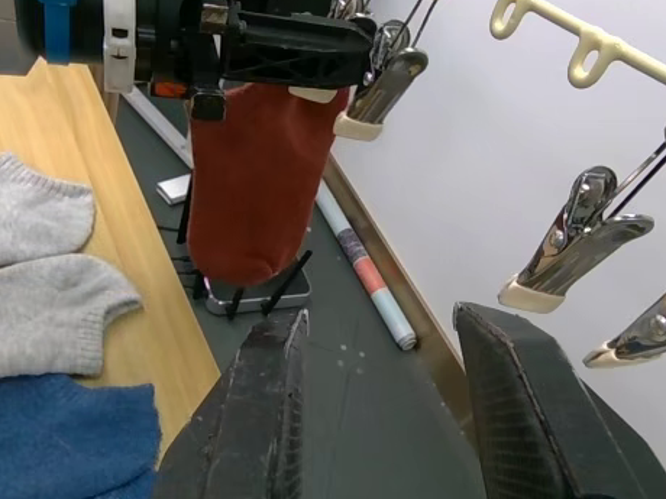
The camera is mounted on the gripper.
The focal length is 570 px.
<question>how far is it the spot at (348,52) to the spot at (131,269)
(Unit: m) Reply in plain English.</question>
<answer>Straight-line distance, the spot at (348,52) to the spot at (131,269): 0.215 m.</answer>
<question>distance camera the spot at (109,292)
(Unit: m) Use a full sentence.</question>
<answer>The spot at (109,292) lies at roughly 0.342 m from the camera.</answer>
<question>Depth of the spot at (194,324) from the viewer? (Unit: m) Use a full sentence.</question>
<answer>The spot at (194,324) has a depth from the camera of 0.359 m.</answer>
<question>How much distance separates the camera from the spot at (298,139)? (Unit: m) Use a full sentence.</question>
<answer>From where the picture was taken, the spot at (298,139) is about 0.305 m away.</answer>
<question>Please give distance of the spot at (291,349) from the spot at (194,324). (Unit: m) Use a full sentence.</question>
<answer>Measured point to point, the spot at (291,349) and the spot at (194,324) are 0.290 m apart.</answer>
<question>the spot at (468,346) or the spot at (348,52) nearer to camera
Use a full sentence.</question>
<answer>The spot at (468,346) and the spot at (348,52) differ in depth, and the closer of them is the spot at (468,346).</answer>
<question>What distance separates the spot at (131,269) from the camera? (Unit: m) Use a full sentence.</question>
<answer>The camera's distance to the spot at (131,269) comes out to 0.369 m.</answer>
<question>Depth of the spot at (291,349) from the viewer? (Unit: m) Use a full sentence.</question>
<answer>In this image, the depth of the spot at (291,349) is roughly 0.082 m.</answer>
